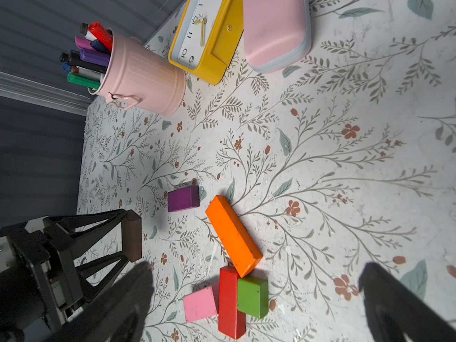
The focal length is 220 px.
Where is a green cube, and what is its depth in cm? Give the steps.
Position in the image: (253, 295)
Endpoints: (237, 297), (268, 297)
Size in pixels = 268 - 237 = 31 px
Real size ~ 3.4 cm
Distance = focal length * real size / size in pixels = 220 * 3.4 / 31 = 24.1 cm
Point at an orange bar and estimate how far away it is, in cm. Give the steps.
Position in the image: (245, 254)
Endpoints: (210, 202), (253, 269)
Size in pixels = sqrt((253 - 210)**2 + (269 - 202)**2) = 80 px
Real size ~ 9.1 cm
Distance = focal length * real size / size in pixels = 220 * 9.1 / 80 = 25.0 cm
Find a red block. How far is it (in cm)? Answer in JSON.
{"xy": [232, 318], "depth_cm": 23.2}
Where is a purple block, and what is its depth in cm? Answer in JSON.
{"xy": [183, 199], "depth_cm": 31.3}
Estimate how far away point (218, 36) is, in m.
0.286
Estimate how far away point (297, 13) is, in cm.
20.9
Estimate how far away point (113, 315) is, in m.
0.070
